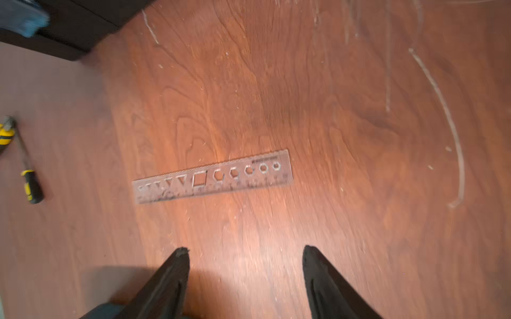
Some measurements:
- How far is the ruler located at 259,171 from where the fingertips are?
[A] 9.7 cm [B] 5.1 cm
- [A]
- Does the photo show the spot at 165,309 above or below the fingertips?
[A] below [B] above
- [A]
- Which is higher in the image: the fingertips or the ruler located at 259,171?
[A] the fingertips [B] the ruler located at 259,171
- [B]
